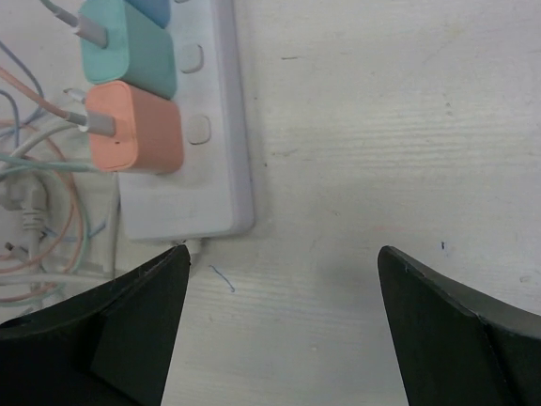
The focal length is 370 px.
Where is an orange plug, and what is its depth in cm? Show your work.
Position in the image: (146, 144)
Endpoints: (130, 86), (138, 171)
Span in pixels = √((138 - 130)² + (171 - 86)²) = 85 px
Physical span ≈ 4.1 cm
Distance = focal length × physical span / span in pixels = 370 × 4.1 / 85 = 17.8 cm
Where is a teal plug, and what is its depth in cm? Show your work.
Position in the image: (138, 55)
Endpoints: (82, 47), (172, 45)
Span in pixels = √((172 - 82)² + (47 - 45)²) = 90 px
Physical span ≈ 4.7 cm
Distance = focal length × physical span / span in pixels = 370 × 4.7 / 90 = 19.3 cm
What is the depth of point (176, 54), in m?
0.213
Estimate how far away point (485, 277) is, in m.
0.197
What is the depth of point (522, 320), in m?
0.075
